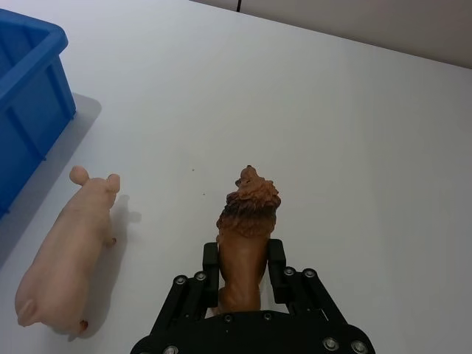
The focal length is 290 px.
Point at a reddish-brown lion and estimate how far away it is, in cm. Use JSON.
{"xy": [247, 236], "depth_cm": 16.0}
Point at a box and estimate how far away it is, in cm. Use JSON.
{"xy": [29, 96], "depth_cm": 19.5}
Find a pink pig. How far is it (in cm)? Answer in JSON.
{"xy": [67, 258], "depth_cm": 14.7}
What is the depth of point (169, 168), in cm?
24.6
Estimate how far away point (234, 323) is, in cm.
10.7
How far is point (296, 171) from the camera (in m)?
0.261
